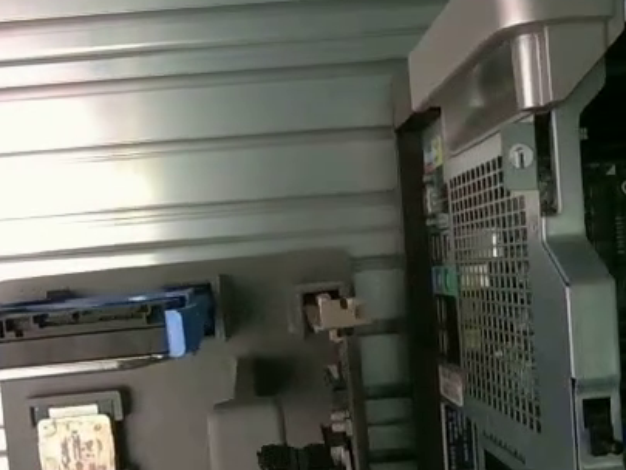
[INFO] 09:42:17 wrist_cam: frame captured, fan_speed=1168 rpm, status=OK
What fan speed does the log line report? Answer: The log line reports a fan speed of 1168 rpm.
Out of the spot at (408, 88) and the spot at (64, 311), which is closer in? Return JSON. Answer: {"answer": "spot at (64, 311)"}
Please tell me the depth of the computer case seen at (510, 241) as seen from the camera. I need it in cm. Round it. Return JSON. Answer: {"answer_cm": 26}
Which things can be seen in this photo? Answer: There is a shiny ridged surface, a computer case with a perforated panel, and a dark grey panel with a blue piece and a tan piece on it.
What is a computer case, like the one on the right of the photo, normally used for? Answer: It is used to hold and protect the internal parts of a computer.
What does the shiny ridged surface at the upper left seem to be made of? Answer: Bare, shiny metal
How far off is the spot seen at (45, 336) from whoever took this picture, in cm? Round it. Return JSON. Answer: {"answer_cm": 21}
